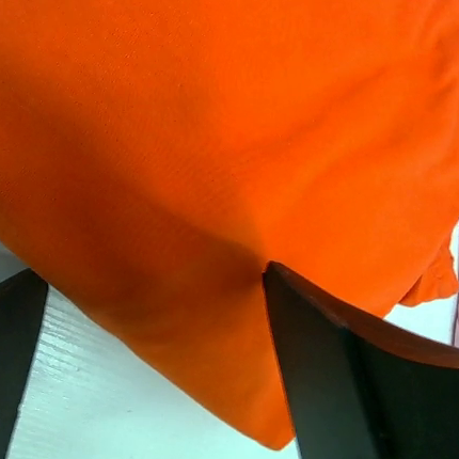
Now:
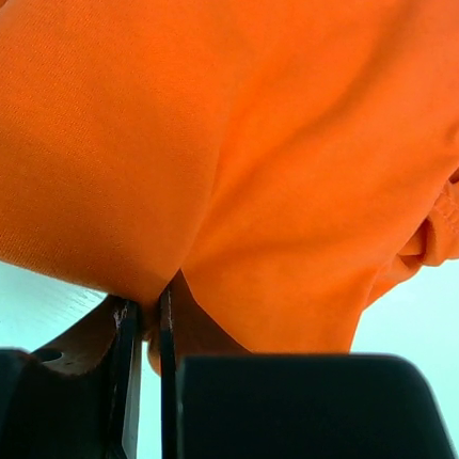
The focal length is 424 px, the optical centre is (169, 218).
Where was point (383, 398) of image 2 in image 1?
on the gripper
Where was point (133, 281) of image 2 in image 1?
on the gripper
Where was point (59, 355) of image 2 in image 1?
on the gripper
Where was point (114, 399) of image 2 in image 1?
on the gripper
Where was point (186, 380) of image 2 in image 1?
on the gripper
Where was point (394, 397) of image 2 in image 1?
on the gripper
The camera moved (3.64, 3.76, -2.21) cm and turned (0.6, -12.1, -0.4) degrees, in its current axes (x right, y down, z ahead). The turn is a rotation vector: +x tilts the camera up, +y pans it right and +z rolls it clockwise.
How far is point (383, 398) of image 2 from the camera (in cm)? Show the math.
Match in image 1: it moves with the camera, so can't triangulate
Estimated depth ≈ 3.1 cm
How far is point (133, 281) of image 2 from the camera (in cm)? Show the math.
Match in image 1: it moves with the camera, so can't triangulate
Estimated depth ≈ 12.2 cm
